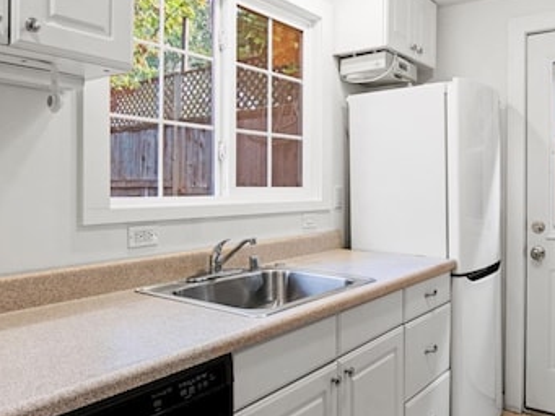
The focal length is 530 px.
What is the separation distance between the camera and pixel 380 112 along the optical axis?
8.68ft

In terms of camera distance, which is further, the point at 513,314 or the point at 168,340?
the point at 513,314

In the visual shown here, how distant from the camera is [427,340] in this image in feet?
7.27

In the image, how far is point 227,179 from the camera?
7.58ft

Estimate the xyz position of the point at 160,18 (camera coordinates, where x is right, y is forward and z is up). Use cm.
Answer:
(-44, 207, 73)

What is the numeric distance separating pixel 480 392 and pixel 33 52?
93.3 inches

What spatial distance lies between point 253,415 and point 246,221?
1048 mm

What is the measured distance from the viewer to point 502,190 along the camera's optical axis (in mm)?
2972

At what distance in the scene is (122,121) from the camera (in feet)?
6.38

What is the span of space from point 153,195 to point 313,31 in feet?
4.21

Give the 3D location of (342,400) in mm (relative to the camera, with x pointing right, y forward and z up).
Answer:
(212, 1708, -620)

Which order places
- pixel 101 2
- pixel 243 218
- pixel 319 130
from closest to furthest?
pixel 101 2, pixel 243 218, pixel 319 130

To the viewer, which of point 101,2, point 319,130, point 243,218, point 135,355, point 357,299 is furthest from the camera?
point 319,130

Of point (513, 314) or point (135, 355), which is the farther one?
point (513, 314)

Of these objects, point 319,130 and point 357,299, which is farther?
point 319,130

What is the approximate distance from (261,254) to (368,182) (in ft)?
2.42

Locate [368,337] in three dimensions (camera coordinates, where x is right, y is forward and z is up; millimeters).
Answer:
(319, 1837, -449)

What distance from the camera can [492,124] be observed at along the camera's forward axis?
2.61m

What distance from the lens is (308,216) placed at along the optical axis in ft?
8.70

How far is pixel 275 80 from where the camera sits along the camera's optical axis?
2614mm

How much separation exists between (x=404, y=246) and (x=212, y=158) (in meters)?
1.02

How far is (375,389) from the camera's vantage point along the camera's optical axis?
1.87m

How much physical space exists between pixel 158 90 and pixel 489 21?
6.56 ft
